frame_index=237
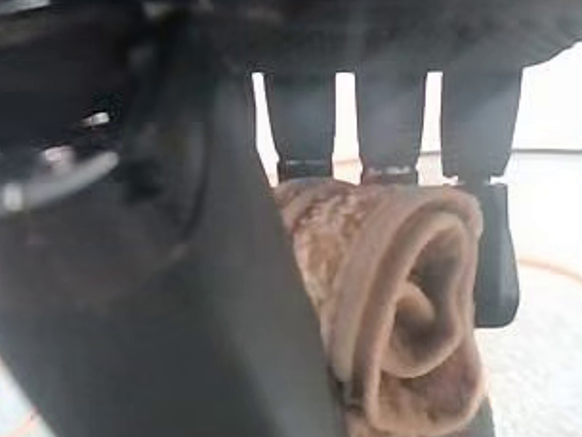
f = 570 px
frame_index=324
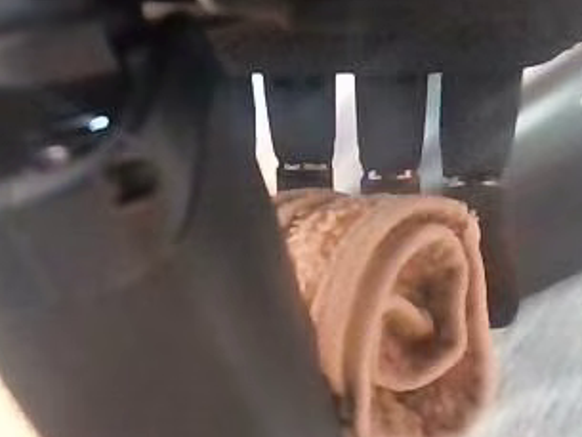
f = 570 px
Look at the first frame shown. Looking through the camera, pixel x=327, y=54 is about 7 cm away.
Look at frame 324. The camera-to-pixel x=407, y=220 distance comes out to 8 cm.
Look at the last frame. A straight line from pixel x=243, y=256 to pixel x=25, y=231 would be 2 cm long.
